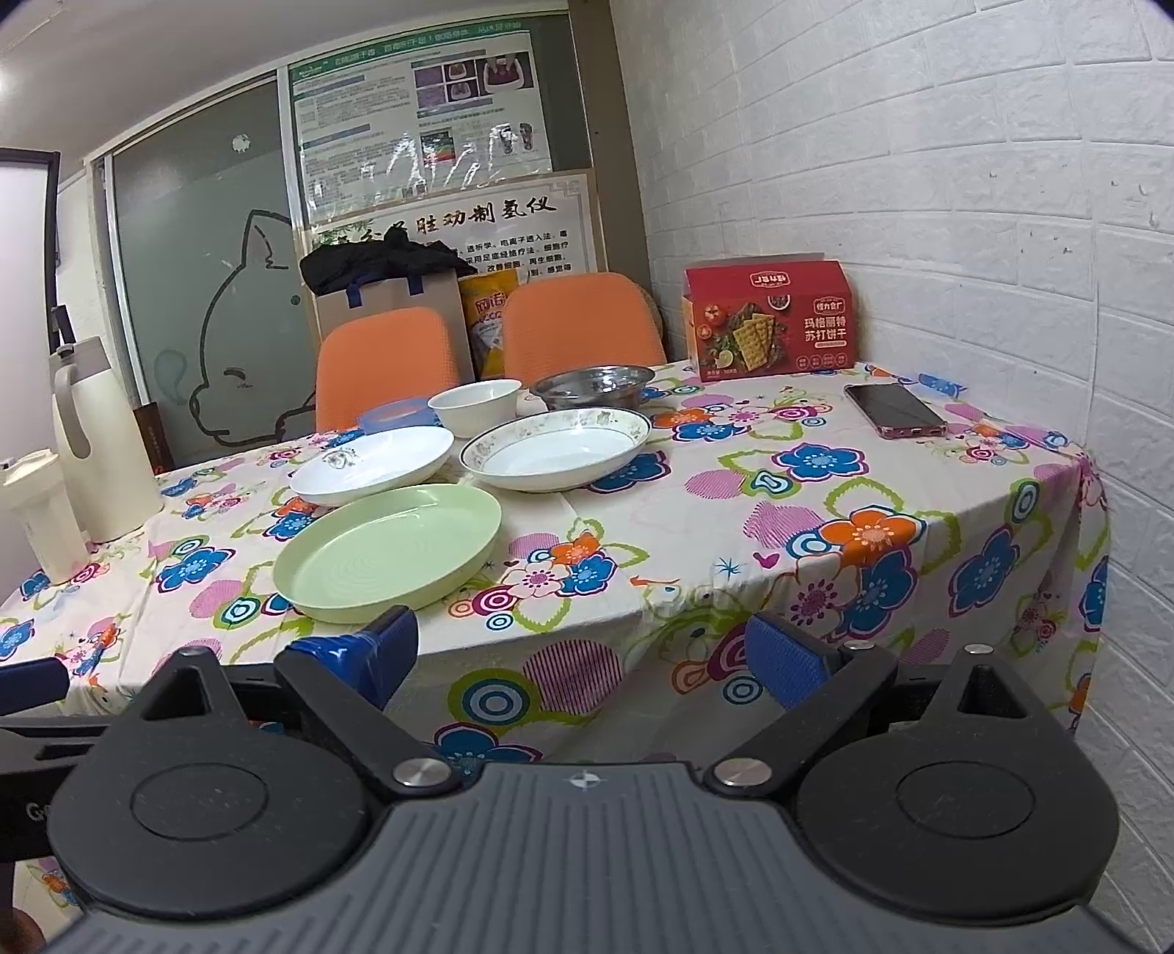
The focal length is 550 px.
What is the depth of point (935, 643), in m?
0.37
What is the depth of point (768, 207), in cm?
86.9
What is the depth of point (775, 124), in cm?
74.8
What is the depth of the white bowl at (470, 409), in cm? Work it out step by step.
Physical size: about 9.6 cm
Edges: (441, 420), (517, 391)
Size in pixels = sqrt((517 - 441)^2 + (420 - 391)^2) = 81 px
Depth = focal length * physical size / size in pixels = 550 * 9.6 / 81 = 65.2 cm
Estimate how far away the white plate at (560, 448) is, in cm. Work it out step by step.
Physical size: about 17.4 cm
Edges: (462, 464), (646, 439)
Size in pixels = sqrt((646 - 462)^2 + (464 - 439)^2) = 186 px
Depth = focal length * physical size / size in pixels = 550 * 17.4 / 186 = 51.5 cm
